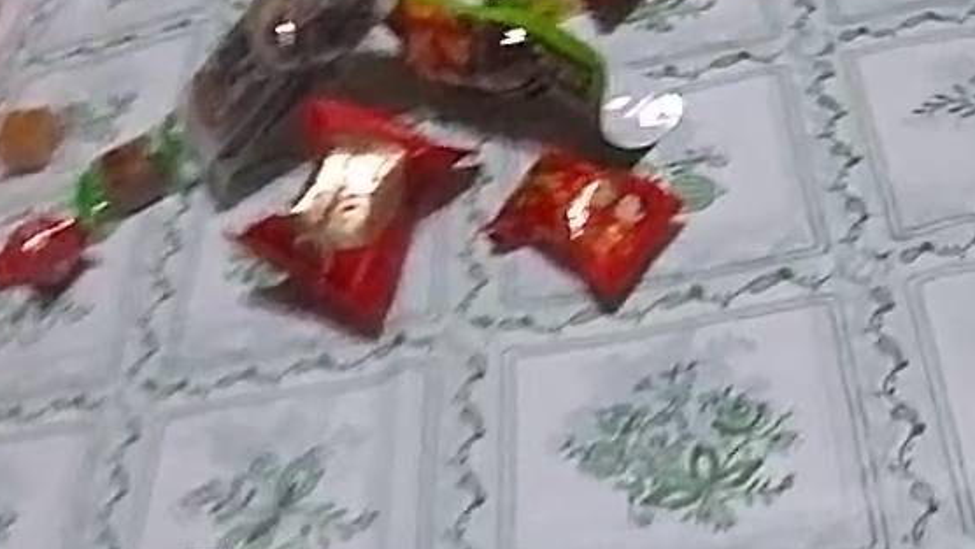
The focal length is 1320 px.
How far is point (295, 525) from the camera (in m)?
0.312
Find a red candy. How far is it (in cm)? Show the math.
Position in the image: (604, 227)
Endpoints: (517, 184), (656, 255)
Size in pixels = √((656 - 517)² + (255 - 184)²) = 156 px
Real size ≈ 4.3 cm
Depth = focal length · real size / size in pixels = 1320 · 4.3 / 156 = 36.4 cm
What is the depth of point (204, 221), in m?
0.396
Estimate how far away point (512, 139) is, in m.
0.383
